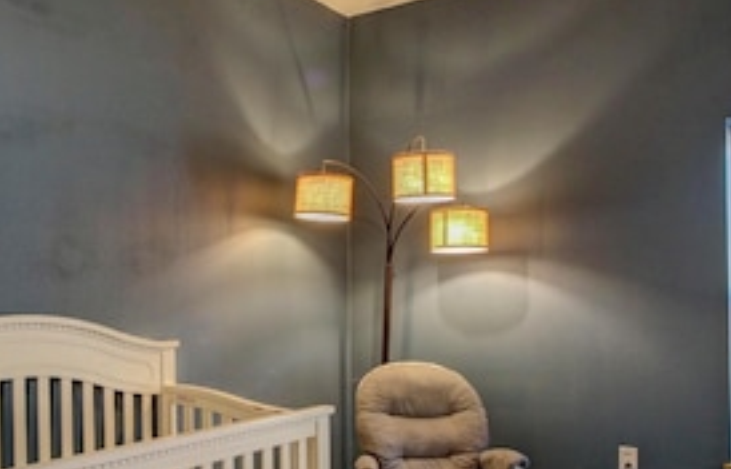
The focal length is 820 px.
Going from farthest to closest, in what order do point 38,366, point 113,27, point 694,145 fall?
point 694,145 > point 113,27 > point 38,366

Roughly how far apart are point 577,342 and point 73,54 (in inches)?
99.3

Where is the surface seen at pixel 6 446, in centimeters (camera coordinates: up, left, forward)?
(-69, 116, 250)

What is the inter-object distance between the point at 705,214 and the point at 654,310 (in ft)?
1.51

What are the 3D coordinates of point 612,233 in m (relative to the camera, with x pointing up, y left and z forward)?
(-0.01, -1.11, 3.84)

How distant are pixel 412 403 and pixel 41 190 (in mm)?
1829

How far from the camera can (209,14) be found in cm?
364

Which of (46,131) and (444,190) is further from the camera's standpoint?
(444,190)

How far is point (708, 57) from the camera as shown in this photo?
146 inches

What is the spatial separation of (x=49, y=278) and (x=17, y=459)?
64cm

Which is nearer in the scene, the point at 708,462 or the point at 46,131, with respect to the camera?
the point at 46,131

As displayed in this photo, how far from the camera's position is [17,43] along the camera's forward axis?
108 inches

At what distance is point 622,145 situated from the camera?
152 inches

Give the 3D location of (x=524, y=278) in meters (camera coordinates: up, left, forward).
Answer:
(-0.22, -0.75, 4.02)

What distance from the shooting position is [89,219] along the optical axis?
295cm

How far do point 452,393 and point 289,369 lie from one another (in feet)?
2.73

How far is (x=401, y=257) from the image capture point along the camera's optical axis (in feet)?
14.4

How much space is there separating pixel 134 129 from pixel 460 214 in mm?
1527

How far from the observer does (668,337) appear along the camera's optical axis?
3.68 metres

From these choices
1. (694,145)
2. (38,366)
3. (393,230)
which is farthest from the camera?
(393,230)

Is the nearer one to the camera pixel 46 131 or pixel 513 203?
pixel 46 131

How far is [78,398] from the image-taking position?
2750mm

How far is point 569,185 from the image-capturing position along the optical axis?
3957mm
